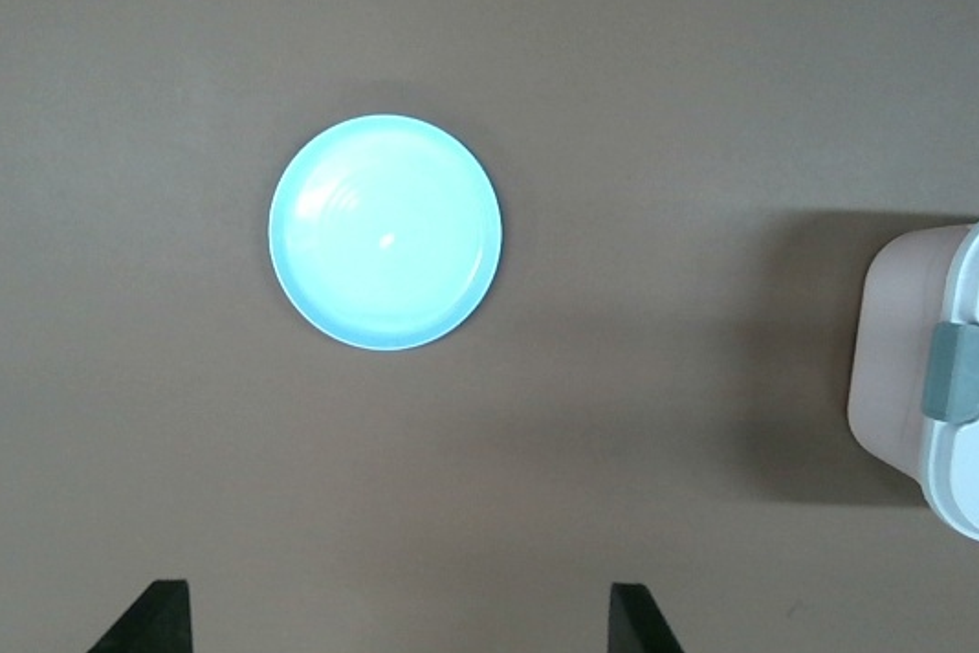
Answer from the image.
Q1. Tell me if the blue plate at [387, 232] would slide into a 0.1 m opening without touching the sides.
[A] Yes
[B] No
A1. B

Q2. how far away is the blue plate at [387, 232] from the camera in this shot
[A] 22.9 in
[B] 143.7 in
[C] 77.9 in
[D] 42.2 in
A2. A

